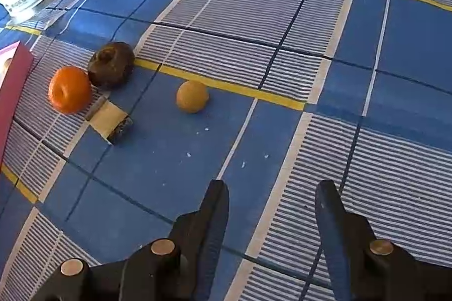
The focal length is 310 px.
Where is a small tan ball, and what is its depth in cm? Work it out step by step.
Position in the image: (193, 96)
Endpoints: (177, 89), (207, 104)
Span in pixels = sqrt((207 - 177)^2 + (104 - 89)^2) = 34 px
Physical span ≈ 2.5 cm
Depth = focal length * physical span / span in pixels = 310 * 2.5 / 34 = 22.8 cm
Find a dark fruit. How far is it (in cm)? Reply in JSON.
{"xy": [111, 64], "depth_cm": 23.6}
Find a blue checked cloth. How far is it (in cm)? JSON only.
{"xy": [404, 82], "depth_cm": 21.9}
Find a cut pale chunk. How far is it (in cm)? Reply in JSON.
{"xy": [110, 122], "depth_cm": 20.2}
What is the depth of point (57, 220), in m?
0.184
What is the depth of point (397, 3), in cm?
26.7
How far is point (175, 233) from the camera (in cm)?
8.3
